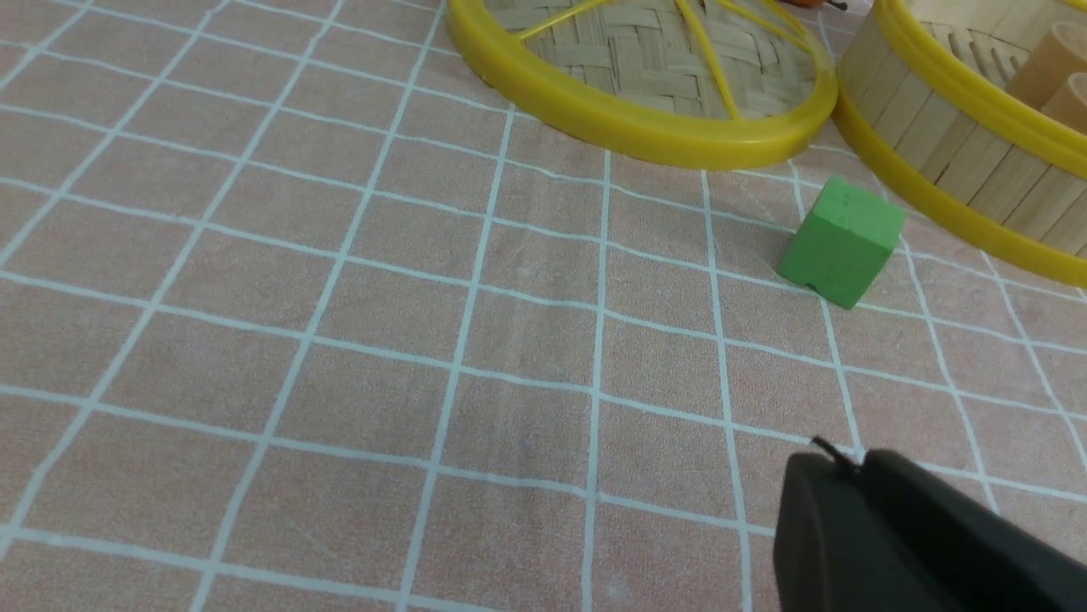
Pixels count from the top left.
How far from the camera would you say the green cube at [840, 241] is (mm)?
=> I'd say 310 millimetres.
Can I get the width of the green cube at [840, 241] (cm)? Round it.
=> Around 4 centimetres, I'd say.
